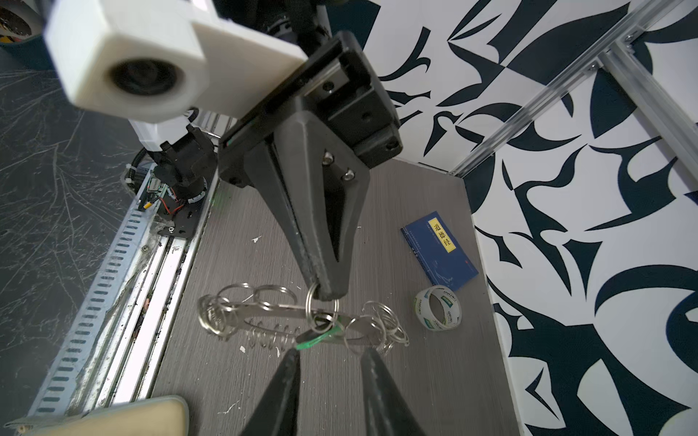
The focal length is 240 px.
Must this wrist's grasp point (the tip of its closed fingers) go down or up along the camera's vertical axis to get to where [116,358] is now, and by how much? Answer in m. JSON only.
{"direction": "down", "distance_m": 0.142}

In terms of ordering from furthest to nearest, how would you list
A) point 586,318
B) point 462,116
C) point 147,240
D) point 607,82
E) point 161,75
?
point 462,116
point 607,82
point 586,318
point 147,240
point 161,75

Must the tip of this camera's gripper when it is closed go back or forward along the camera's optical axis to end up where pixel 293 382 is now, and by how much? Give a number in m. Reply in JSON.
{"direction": "back", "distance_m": 0.018}

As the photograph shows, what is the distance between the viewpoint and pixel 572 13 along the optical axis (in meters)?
0.49

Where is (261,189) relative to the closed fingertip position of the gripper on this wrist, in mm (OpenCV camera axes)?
(-36, -65, 32)

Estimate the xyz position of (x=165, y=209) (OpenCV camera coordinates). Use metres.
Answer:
(-0.310, -0.020, 0.454)

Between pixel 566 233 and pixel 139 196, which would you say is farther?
pixel 566 233

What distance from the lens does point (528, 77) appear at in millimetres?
593

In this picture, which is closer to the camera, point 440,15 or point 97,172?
point 97,172

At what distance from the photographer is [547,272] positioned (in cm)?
56.0

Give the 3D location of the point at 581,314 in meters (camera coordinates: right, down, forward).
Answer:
(0.499, 0.175, 0.490)

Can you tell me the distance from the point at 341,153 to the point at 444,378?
561 mm

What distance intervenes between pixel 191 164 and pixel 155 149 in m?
0.05

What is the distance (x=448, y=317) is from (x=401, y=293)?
117 mm

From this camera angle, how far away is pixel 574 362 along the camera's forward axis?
0.49m

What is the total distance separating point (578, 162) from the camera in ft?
1.77

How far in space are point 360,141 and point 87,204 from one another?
0.54m

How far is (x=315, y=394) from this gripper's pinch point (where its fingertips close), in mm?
407

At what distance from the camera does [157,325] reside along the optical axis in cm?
39.8

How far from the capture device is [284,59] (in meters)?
0.11

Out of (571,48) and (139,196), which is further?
(571,48)

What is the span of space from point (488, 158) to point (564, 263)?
0.36 m

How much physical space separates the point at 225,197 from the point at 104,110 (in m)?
0.48

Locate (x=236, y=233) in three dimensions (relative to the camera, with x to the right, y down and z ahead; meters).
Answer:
(-0.198, 0.025, 0.501)

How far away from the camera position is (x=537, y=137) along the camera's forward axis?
2.082 feet

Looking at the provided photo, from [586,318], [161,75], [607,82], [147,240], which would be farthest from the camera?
[607,82]

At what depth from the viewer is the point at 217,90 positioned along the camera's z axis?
0.368 feet
